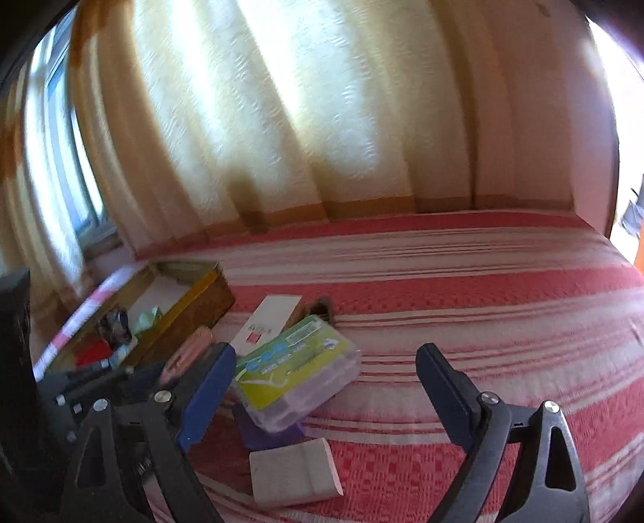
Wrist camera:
Operator: closer one? the point at [147, 324] / the point at [254, 381]
Robot: the point at [254, 381]
Operator: Tell me the distance between the point at [423, 338] and the point at [298, 488]. I need it in meters.
Robot: approx. 0.146 meters
Operator: is the point at [423, 338] more distant from the lens than the point at [298, 488]
Write 1 for yes and 0 for no.
Robot: 1
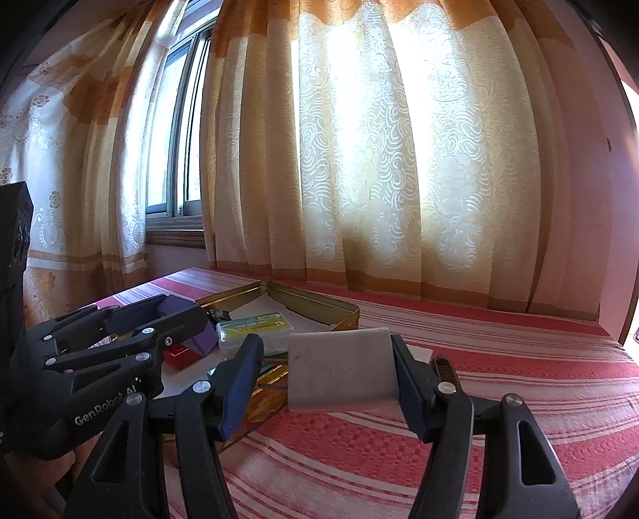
Operator: closer one? the point at [304, 375] / the point at [408, 245]
Robot: the point at [304, 375]
Operator: Tell me the distance between the point at [438, 369] and the point at [379, 75]. I need it in meters.
Robot: approx. 0.516 meters
Operator: is the point at [379, 75] more distant from the lens than the point at [438, 369]
Write 1 for yes and 0 for no.
Robot: 1
